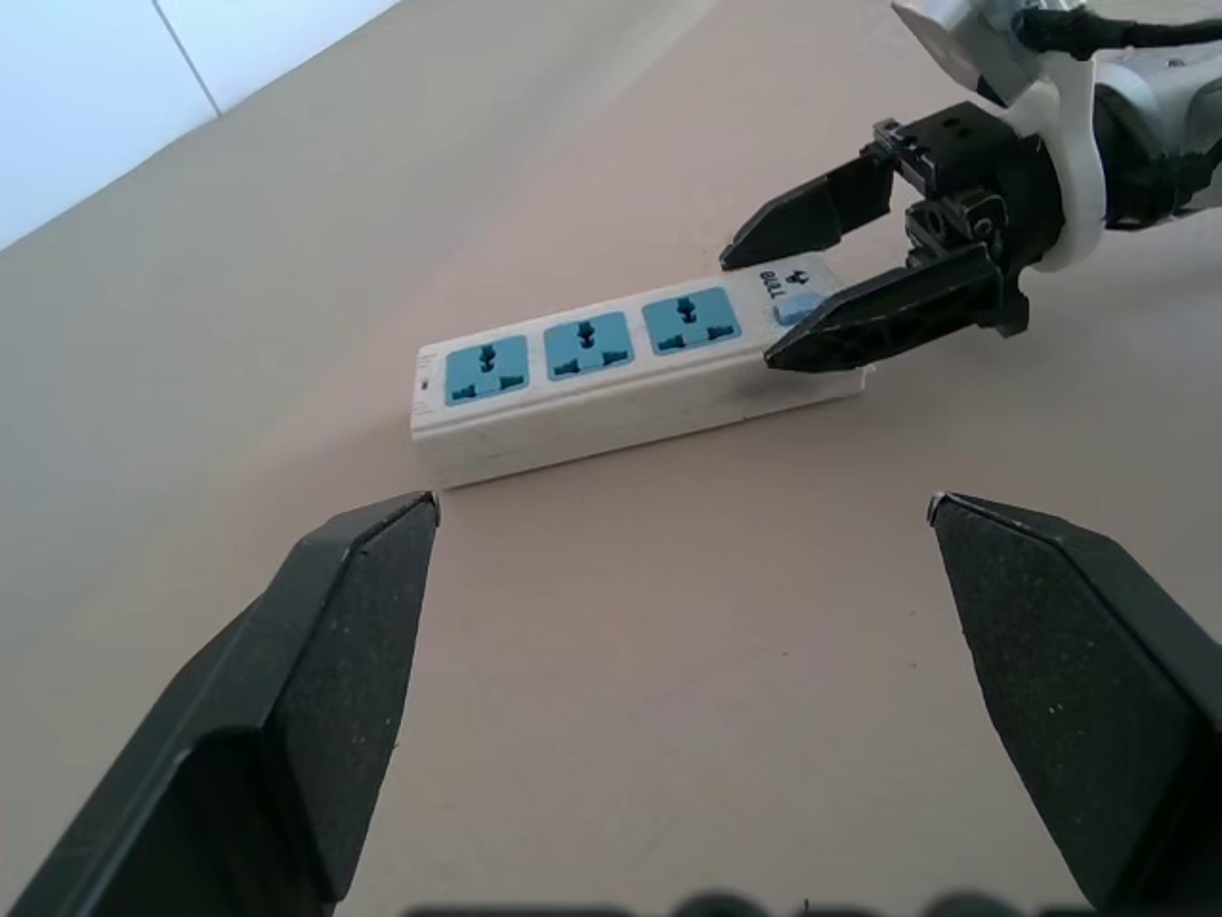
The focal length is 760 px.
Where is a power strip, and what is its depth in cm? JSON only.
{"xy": [659, 363], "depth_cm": 28.3}
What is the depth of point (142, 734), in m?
0.06
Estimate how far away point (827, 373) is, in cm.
28.5
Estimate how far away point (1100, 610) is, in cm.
6.9
